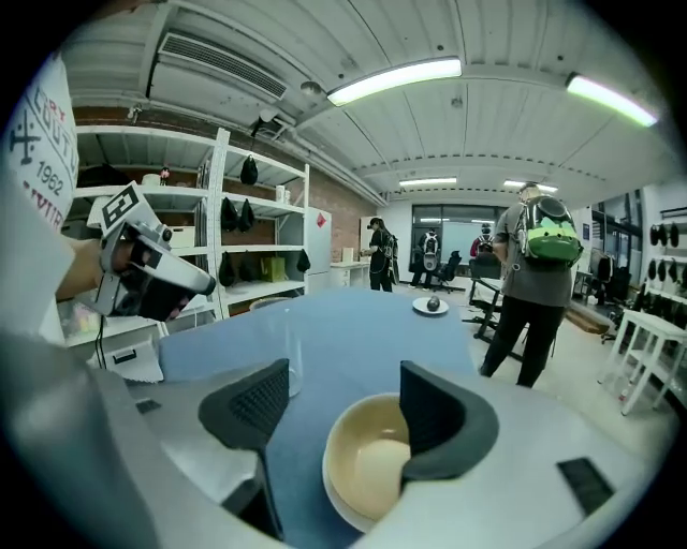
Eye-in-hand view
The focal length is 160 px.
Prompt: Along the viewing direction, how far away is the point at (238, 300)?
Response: 1.24 m

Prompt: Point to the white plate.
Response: (419, 308)

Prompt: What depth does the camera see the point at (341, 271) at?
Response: 2.74 m

